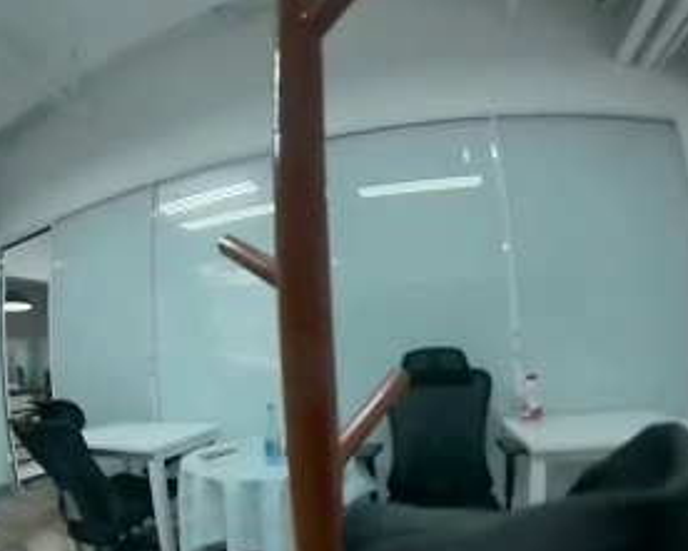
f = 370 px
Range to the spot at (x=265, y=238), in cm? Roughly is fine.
228 cm.

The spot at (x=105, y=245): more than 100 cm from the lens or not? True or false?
True.

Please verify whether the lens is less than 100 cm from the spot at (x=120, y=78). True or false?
False.

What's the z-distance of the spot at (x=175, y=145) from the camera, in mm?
2608 mm.

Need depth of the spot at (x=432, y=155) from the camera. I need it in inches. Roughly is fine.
85 in.

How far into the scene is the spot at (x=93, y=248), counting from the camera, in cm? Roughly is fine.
265 cm.

